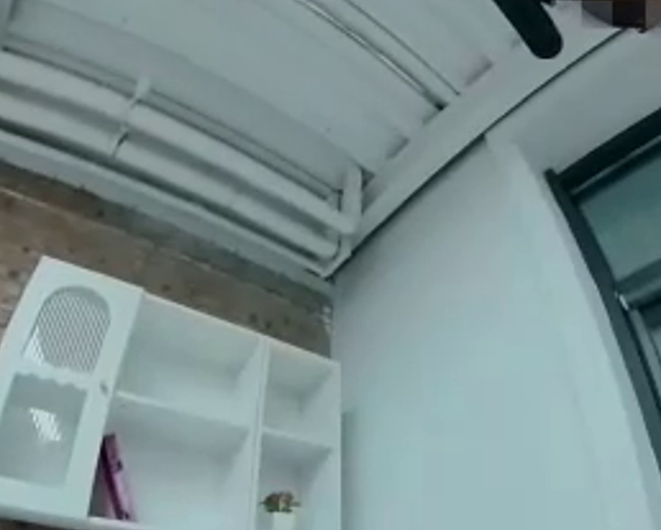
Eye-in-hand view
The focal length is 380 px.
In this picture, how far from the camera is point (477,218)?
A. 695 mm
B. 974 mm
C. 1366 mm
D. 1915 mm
C
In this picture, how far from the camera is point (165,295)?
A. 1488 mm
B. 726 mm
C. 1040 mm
A
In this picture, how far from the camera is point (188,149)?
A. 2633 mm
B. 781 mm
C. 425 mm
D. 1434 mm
D
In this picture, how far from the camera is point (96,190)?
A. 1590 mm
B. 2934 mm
A
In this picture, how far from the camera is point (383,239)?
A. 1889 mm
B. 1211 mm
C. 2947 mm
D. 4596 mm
A
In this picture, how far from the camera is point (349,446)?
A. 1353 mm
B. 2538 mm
A
